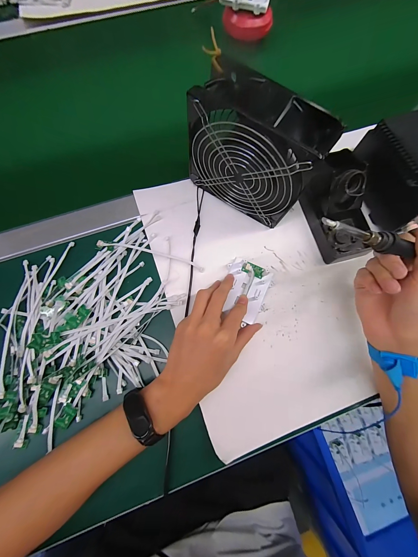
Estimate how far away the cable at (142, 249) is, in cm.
32.3
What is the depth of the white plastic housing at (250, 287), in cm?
31.5
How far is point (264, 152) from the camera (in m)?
0.251
